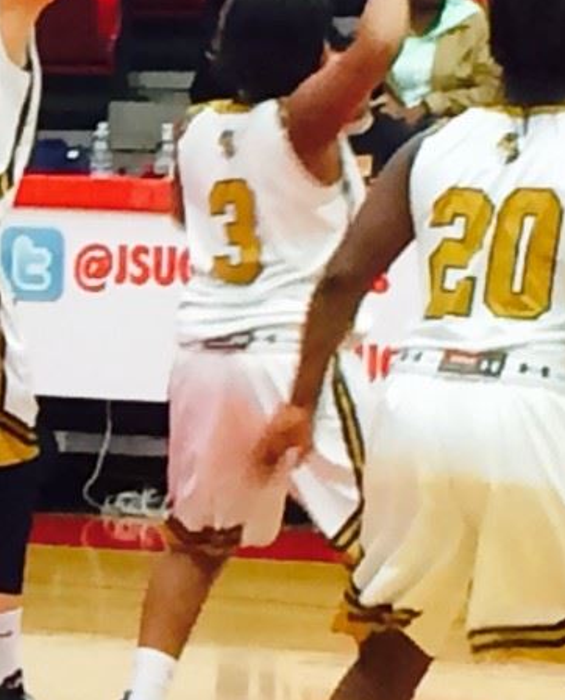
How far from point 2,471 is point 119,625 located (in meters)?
2.30

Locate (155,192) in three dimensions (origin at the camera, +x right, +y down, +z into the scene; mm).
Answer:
(-459, -566, 11787)

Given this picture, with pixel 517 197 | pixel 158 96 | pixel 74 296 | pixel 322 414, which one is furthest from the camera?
pixel 158 96

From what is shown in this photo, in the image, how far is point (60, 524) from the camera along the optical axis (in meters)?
11.9

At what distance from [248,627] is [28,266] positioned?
10.2ft

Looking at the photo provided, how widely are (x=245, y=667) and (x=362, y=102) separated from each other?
8.09 feet

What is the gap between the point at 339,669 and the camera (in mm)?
8491

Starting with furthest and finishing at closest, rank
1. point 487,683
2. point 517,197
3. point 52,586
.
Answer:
point 52,586 > point 487,683 > point 517,197

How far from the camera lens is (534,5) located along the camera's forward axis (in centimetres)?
519

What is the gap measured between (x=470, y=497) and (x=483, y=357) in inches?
8.9

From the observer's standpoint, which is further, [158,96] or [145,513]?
[158,96]

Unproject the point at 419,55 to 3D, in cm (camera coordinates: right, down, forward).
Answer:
(48, -104, 1159)

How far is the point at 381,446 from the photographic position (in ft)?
17.1

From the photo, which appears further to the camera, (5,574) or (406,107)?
(406,107)

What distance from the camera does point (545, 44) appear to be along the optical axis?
206 inches

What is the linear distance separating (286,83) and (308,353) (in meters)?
1.38

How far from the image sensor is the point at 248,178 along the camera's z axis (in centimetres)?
661

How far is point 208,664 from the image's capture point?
8.49m

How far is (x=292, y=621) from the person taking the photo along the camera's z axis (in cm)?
944

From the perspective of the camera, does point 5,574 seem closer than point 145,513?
Yes

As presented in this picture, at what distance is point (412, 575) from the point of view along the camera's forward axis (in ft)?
16.8

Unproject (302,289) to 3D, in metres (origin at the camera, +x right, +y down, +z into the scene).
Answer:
(0.04, -0.12, 6.69)

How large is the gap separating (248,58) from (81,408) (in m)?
5.82
